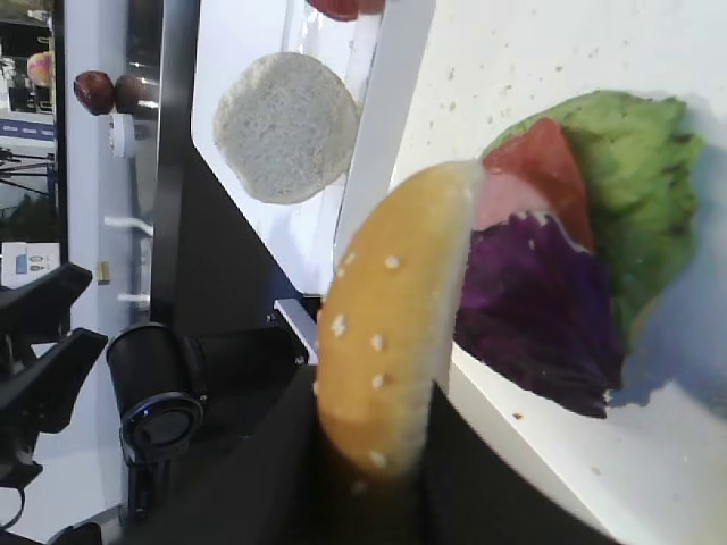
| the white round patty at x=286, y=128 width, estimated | 8 cm |
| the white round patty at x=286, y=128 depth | 33 cm |
